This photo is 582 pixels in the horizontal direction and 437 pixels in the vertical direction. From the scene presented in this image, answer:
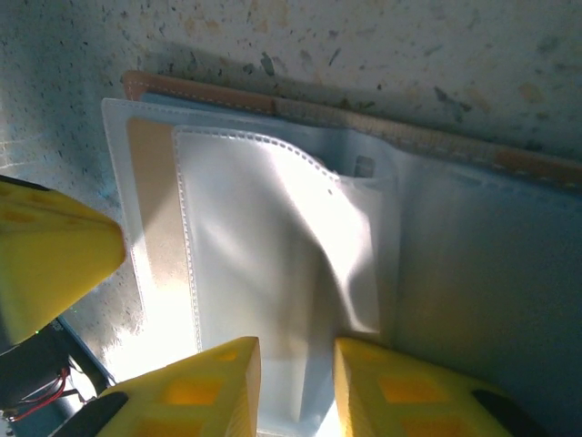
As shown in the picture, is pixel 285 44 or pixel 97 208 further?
pixel 97 208

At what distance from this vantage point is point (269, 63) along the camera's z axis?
7.7 centimetres

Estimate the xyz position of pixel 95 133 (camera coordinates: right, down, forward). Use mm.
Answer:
(-82, -37, 147)

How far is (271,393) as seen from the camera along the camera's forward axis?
11.1 cm

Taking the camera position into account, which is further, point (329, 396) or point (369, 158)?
point (329, 396)

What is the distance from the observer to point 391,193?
6.5cm

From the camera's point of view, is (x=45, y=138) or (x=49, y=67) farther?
(x=45, y=138)

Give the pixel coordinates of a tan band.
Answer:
[150, 209]

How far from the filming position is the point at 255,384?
0.08m

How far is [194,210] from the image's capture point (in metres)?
0.10

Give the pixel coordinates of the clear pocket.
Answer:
[263, 247]

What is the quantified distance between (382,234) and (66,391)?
1.493ft

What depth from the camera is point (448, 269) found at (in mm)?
64

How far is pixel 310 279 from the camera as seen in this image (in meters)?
0.08

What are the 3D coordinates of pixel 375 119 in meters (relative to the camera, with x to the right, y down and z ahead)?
(0.015, -0.019, 0.065)

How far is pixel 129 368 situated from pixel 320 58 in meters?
0.25

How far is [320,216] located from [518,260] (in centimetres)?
3.6

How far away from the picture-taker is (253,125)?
76mm
